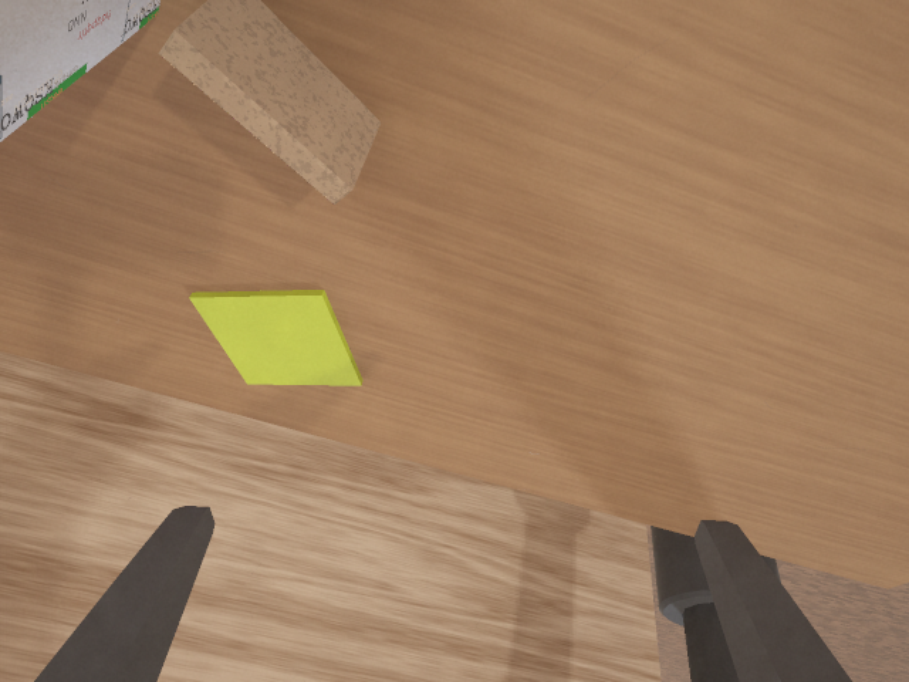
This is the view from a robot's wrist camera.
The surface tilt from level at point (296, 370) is 0°.
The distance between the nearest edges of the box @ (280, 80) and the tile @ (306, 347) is 0.079 m.
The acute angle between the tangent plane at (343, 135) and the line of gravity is 0°.
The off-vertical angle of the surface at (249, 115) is 90°.
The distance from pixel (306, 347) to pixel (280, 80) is 0.144 m.
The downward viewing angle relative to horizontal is 41°.
